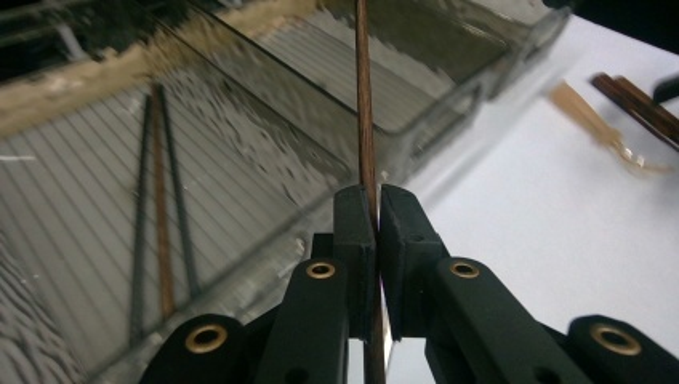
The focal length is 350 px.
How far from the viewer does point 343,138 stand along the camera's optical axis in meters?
0.226

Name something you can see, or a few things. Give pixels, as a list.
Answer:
- brown wooden chopstick [364,96]

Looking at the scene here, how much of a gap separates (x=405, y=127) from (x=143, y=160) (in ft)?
0.647

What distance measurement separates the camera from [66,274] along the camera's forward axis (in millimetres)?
207

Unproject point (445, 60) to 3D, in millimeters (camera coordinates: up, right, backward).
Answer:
(123, 99, -321)

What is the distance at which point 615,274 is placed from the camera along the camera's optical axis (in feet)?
0.800

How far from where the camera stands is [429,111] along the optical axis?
21.1 cm

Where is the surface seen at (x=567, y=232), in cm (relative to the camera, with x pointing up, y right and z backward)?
(-3.1, 17.3, -26.2)

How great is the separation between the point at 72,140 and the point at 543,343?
0.328 m

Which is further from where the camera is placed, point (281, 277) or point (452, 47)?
point (452, 47)

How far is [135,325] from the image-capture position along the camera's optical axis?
0.635ft

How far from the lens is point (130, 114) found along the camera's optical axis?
290 millimetres

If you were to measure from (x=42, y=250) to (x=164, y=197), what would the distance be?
0.247 feet

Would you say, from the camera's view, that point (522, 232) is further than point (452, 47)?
No

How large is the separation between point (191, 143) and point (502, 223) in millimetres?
250

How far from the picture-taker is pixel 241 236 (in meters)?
0.232

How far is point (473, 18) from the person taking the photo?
1.022 ft

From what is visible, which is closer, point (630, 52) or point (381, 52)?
point (381, 52)
